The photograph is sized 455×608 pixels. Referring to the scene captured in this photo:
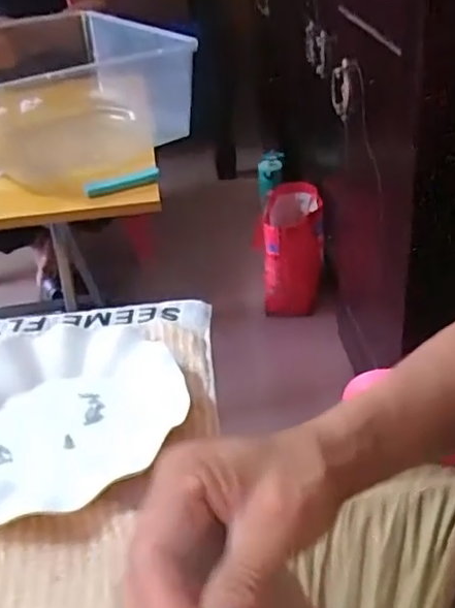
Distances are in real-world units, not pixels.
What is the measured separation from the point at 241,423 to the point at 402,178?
2.336 ft

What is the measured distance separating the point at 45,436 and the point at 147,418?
0.08 meters

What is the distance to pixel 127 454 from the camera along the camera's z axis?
16.92 inches

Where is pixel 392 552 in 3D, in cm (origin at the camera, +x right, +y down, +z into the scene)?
(11.2, 16.9, 40.7)

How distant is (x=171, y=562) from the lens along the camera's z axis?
25.5cm

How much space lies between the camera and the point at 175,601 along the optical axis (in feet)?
0.81

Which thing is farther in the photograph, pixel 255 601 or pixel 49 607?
pixel 49 607

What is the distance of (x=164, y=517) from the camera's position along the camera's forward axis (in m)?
0.26

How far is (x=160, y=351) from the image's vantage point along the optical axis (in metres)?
0.51

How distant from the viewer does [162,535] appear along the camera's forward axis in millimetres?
256

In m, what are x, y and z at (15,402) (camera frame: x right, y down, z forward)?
(-0.157, 0.076, 0.511)

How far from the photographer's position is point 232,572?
0.25 metres

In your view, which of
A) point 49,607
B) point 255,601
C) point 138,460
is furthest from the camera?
point 138,460

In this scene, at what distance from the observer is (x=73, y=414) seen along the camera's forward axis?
492 mm

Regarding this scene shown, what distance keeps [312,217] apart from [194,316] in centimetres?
88.7

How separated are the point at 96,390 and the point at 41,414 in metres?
0.04

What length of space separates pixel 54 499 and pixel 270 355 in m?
1.20

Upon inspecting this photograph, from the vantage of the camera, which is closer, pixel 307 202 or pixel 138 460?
pixel 138 460

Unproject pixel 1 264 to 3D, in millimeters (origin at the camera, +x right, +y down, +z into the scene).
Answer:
(-537, -94, 1644)

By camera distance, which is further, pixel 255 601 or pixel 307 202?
pixel 307 202

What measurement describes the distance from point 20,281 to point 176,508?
151.9cm

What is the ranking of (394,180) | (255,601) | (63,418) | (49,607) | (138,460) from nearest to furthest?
(255,601) < (49,607) < (138,460) < (63,418) < (394,180)

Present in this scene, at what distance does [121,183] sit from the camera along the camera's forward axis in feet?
2.75
